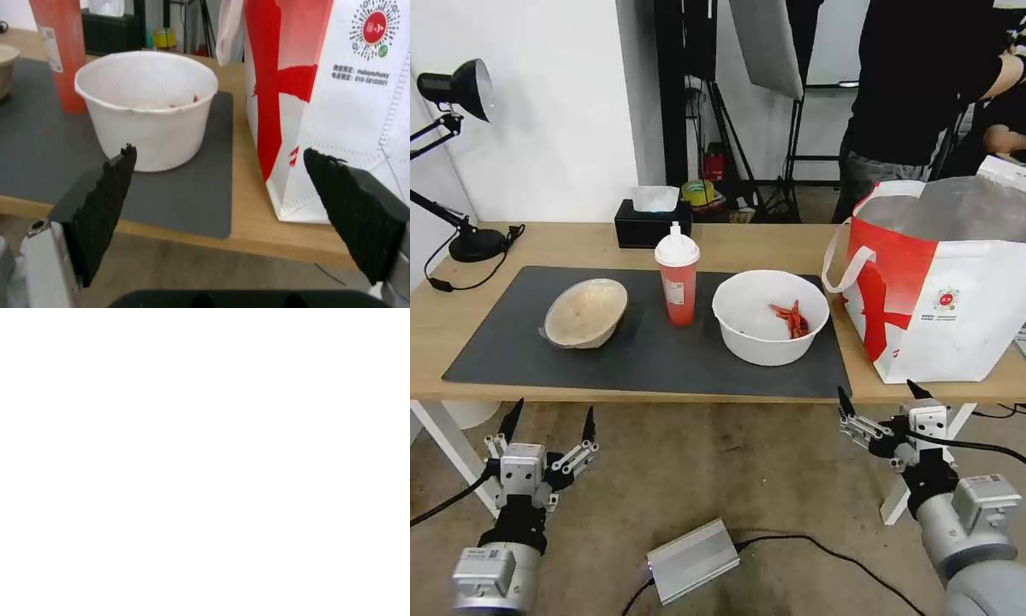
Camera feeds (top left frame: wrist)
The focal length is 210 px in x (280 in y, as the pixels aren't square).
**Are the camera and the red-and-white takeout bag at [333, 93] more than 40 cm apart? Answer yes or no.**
no

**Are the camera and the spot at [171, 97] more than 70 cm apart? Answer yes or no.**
no

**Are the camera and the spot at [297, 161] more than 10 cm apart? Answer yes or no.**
yes

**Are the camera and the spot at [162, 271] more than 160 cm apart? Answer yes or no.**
no

